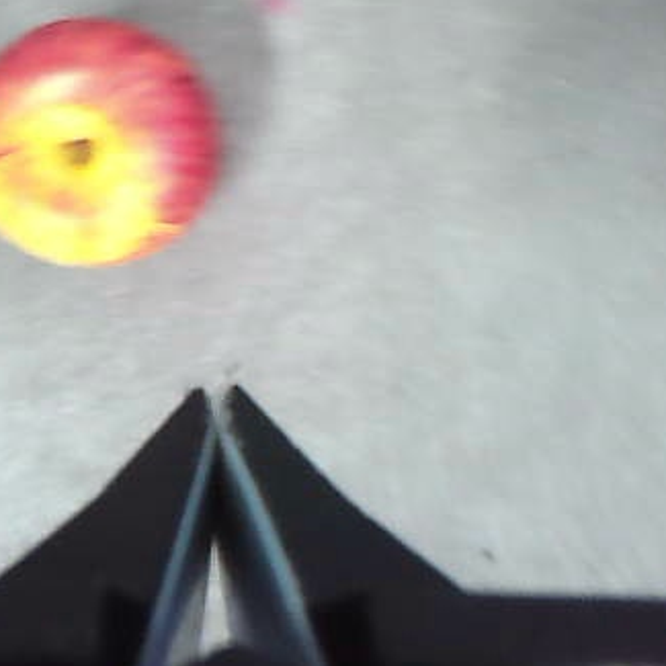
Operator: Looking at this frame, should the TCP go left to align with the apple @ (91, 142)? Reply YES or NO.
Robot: YES.
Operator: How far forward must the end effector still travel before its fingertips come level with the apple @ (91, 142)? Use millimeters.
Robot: Still 136 mm.
